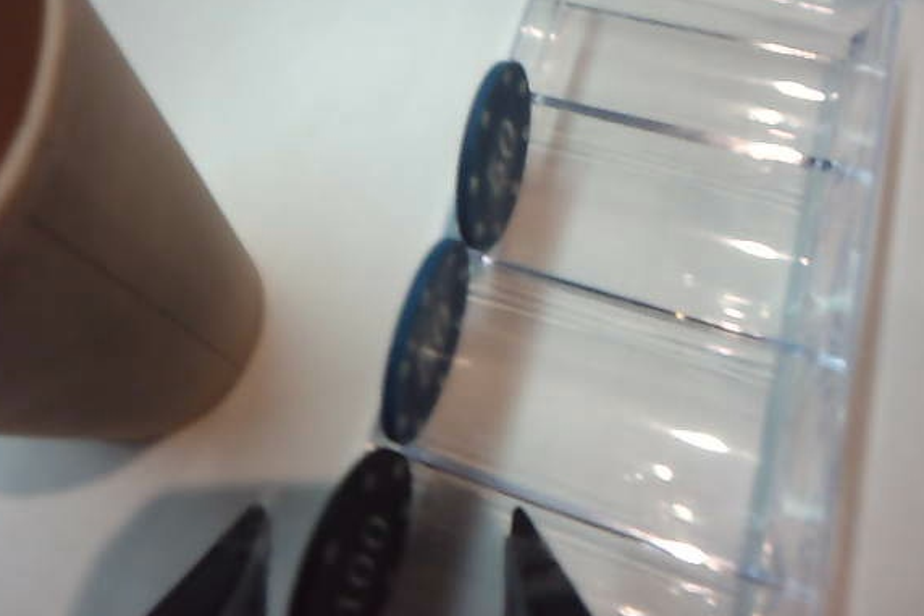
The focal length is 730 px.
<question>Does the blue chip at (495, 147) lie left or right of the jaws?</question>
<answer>right</answer>
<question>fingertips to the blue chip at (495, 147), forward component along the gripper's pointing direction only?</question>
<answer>7 centimetres</answer>
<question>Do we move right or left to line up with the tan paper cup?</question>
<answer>left</answer>
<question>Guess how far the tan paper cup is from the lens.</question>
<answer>9 centimetres</answer>
